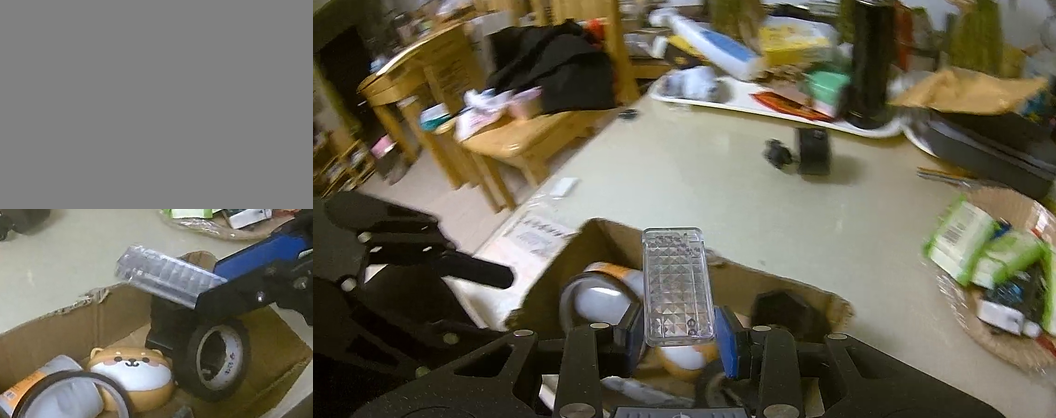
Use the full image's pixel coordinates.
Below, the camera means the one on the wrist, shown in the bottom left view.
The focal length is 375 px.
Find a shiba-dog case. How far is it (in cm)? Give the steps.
Pixel: (133, 373)
Opposite edges: (109, 347), (168, 401)
Apparent span = √((168 - 109)² + (401 - 347)²) = 80 px
Physical span ≈ 6.2 cm
Distance = focal length · physical span / apparent span = 375 · 6.2 / 80 = 29.1 cm
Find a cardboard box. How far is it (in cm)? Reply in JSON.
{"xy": [6, 338], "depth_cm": 25.7}
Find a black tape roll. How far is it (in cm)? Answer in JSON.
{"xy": [214, 358], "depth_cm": 31.0}
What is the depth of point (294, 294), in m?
0.133
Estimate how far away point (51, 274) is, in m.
0.400
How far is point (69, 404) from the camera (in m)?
0.250
